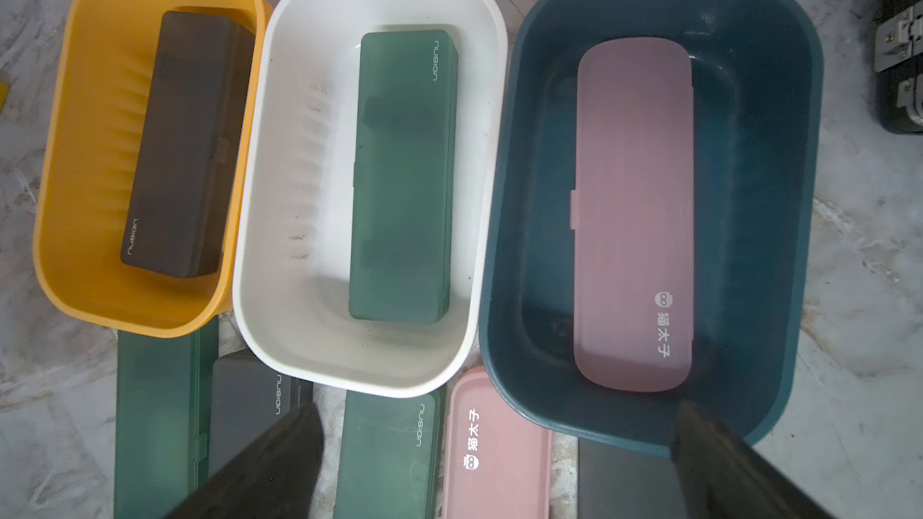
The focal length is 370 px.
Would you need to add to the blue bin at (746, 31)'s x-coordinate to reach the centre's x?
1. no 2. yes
1

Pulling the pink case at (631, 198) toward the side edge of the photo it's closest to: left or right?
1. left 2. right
2

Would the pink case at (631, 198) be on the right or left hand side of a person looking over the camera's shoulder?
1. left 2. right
2

